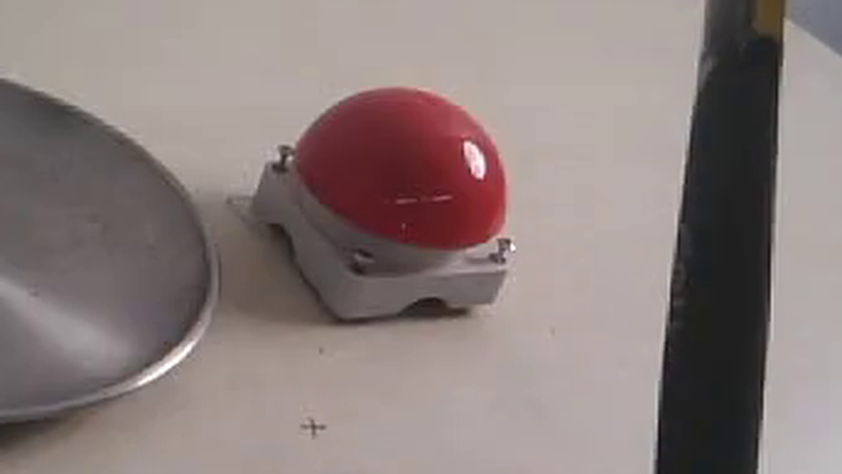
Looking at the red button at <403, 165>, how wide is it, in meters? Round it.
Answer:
About 0.08 meters
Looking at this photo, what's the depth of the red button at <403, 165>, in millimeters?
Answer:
About 466 millimeters
